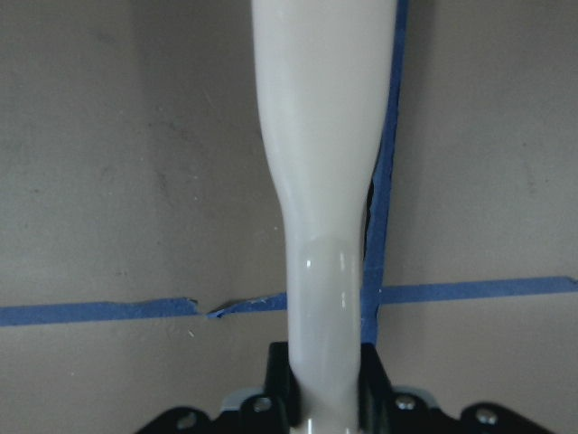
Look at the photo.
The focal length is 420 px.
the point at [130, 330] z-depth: 8 inches.
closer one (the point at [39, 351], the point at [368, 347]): The point at [368, 347].
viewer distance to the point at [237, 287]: 8 inches.
